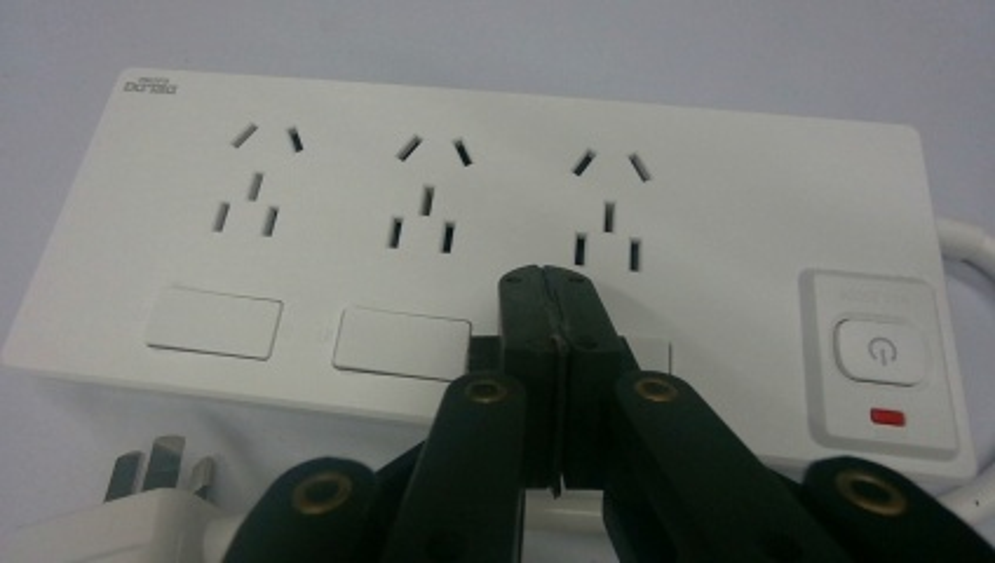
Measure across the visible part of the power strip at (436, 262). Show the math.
Real size: about 21.0 cm
Edge pixels: (58, 230), (946, 306)
Size in pixels = sqrt((946 - 58)^2 + (306 - 230)^2) = 891 px
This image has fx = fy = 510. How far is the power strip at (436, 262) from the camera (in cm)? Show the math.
Distance from the camera = focal length * real size / size in pixels = 510 * 21.0 / 891 = 12.0 cm
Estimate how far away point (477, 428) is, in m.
0.064
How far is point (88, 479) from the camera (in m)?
0.130
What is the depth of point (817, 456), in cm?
10.1
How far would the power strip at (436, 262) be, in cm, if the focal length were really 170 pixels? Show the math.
Distance from the camera = focal length * real size / size in pixels = 170 * 21.0 / 891 = 4.0 cm
